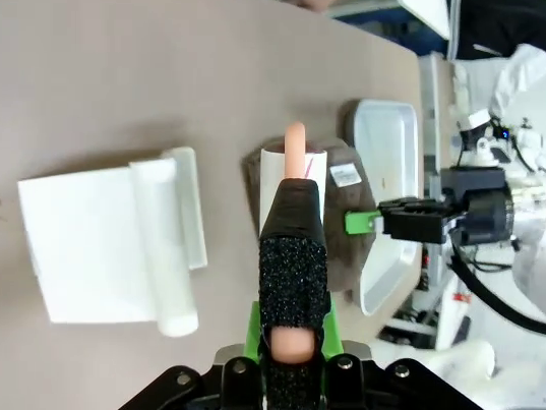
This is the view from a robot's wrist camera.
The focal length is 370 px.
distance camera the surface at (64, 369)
Around 23.2 centimeters.
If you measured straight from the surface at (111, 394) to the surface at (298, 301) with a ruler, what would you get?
I get 25.2 centimeters.
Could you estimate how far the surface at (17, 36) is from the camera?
Its depth is about 18.7 centimeters.
